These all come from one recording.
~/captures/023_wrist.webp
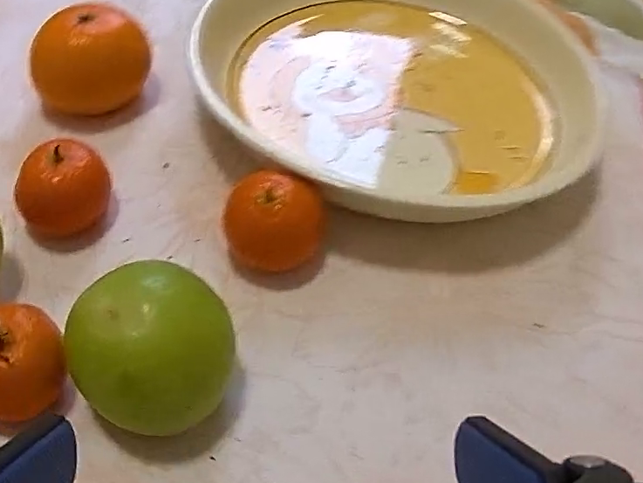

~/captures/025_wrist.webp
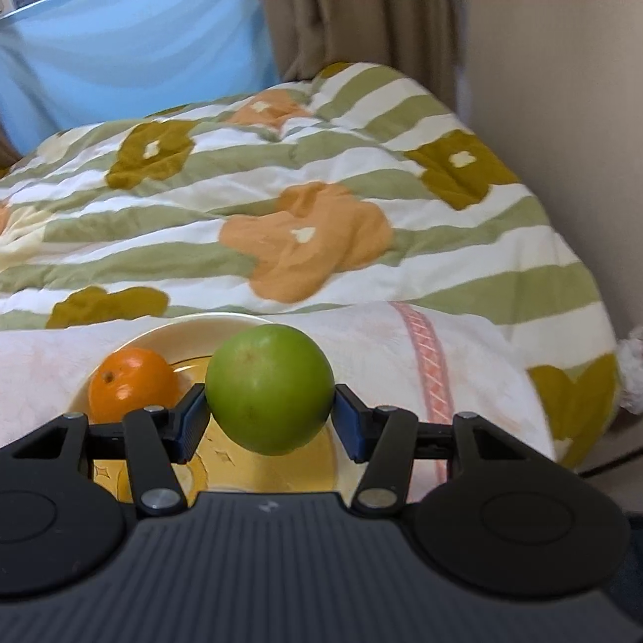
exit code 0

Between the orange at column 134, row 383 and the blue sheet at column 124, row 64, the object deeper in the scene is the blue sheet.
